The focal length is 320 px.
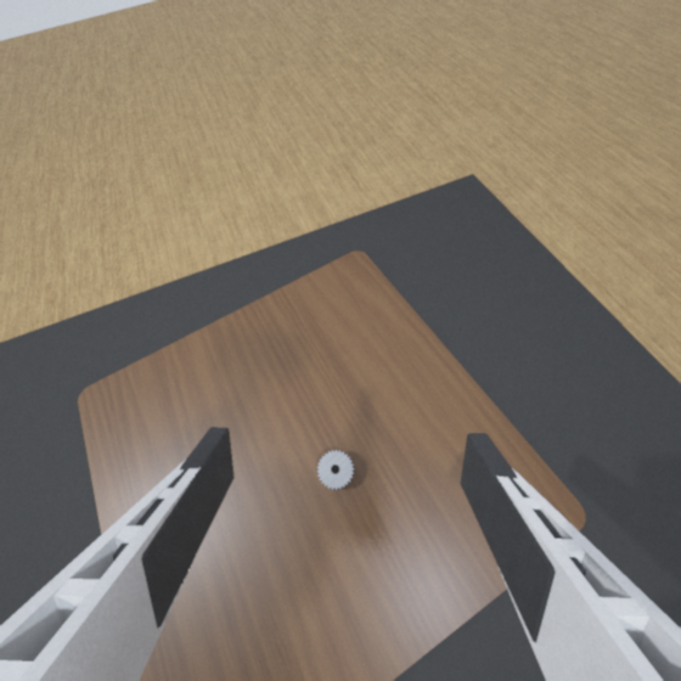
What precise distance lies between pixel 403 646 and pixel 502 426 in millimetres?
162

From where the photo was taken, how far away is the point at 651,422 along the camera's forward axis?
248mm

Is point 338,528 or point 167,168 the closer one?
point 338,528

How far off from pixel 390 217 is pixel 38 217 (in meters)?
2.099

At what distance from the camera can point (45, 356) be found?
0.322 meters

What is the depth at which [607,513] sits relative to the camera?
223 millimetres

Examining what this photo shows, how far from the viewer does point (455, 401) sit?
0.266m

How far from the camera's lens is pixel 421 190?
148.8 cm

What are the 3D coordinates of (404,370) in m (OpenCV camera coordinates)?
(0.057, 0.026, 0.282)

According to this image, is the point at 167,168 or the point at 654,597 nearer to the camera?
the point at 654,597

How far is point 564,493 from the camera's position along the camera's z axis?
0.229 metres

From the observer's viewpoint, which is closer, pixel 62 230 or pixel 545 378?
pixel 545 378

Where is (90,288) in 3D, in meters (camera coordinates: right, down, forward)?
(-1.082, -0.224, 1.374)

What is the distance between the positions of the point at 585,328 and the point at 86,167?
8.018 ft

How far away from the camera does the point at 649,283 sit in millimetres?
1163

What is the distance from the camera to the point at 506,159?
5.045ft

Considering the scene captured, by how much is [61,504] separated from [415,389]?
30.3 cm

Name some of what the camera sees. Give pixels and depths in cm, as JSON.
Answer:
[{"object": "gear", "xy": [328, 466], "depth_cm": 23.5}]
